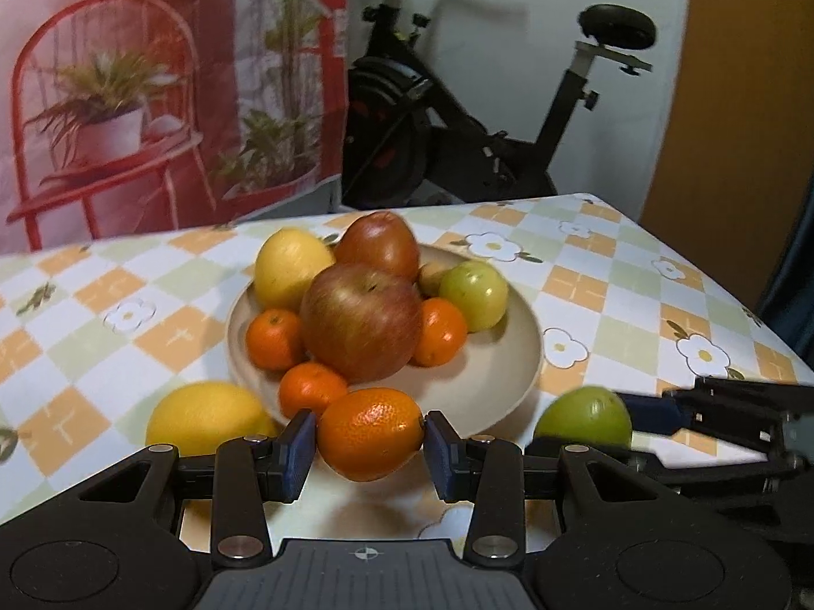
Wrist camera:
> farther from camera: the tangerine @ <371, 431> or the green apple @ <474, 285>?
The green apple
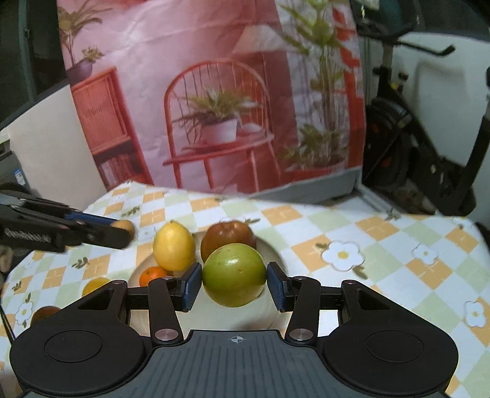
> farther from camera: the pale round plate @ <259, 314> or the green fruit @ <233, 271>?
The pale round plate
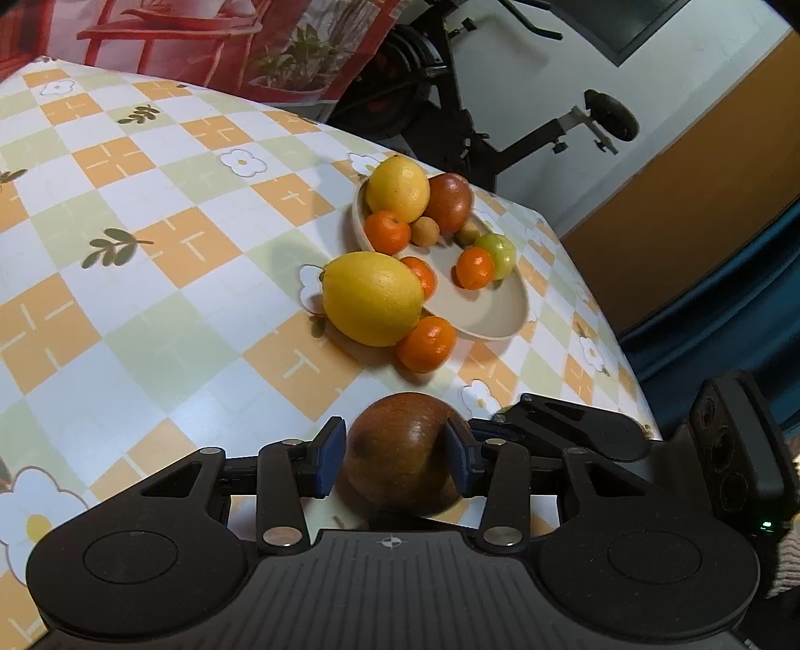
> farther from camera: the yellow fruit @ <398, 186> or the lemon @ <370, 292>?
The yellow fruit
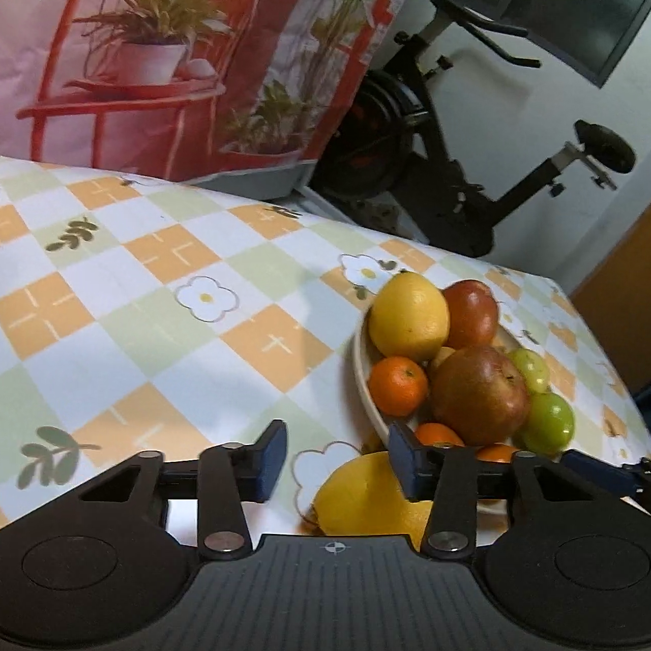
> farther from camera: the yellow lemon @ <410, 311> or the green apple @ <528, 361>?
The green apple
